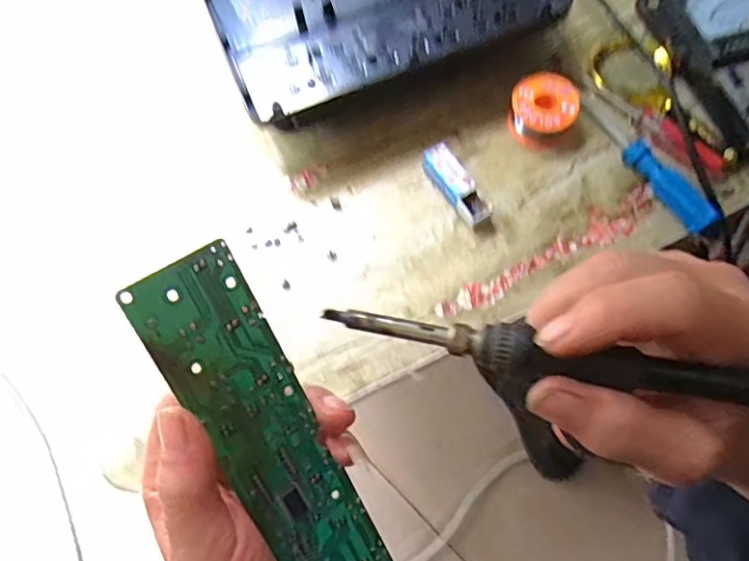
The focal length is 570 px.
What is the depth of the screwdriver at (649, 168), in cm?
47.2
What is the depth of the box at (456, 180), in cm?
47.1
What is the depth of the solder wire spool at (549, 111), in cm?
48.8
